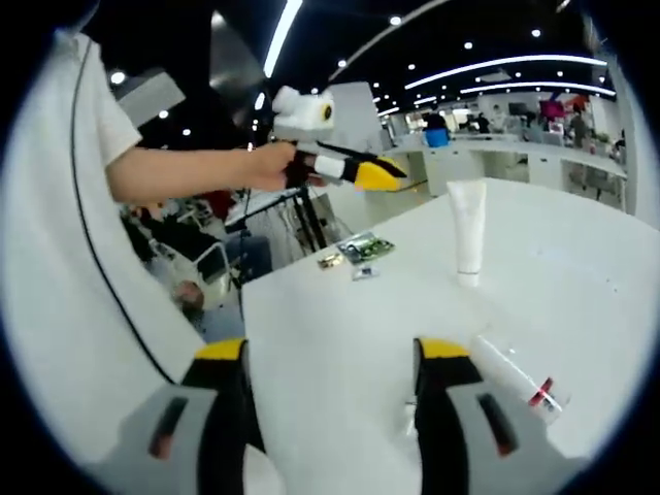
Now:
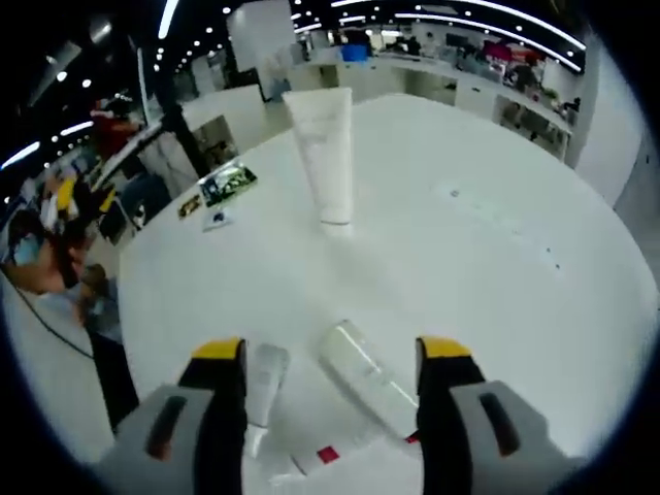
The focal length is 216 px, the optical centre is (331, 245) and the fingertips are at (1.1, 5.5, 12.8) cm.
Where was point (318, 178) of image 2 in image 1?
[464, 239]
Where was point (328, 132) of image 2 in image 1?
[474, 207]
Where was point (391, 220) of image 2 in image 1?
[503, 272]
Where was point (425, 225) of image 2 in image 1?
[527, 273]
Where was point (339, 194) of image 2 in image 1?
[476, 251]
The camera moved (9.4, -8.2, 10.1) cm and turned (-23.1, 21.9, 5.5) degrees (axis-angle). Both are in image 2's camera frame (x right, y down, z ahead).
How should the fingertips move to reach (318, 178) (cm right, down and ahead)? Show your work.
Same point in image 1: (464, 239)
Lens distortion: too large to triangulate
Depth by eye ≈ 21.5 cm
Right of the camera ≈ -1.4 cm
Down from the camera ≈ -6.8 cm
From the fingertips = (right, down, depth) - fingertips = (-1.4, -6.8, 21.5) - (1.1, 5.5, 12.8) = (-2.5, -12.3, 8.7) cm
Would closing now pinch that exact spot? no
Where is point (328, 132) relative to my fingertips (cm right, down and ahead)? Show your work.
Same point in image 1: (474, 207)
Lens distortion: too large to triangulate
Depth by eye ≈ 17.4 cm
Right of the camera ≈ -0.3 cm
Down from the camera ≈ -10.0 cm
From the fingertips = (right, down, depth) - fingertips = (-0.3, -10.0, 17.4) - (1.1, 5.5, 12.8) = (-1.4, -15.5, 4.6) cm
Would closing now pinch that exact spot? no
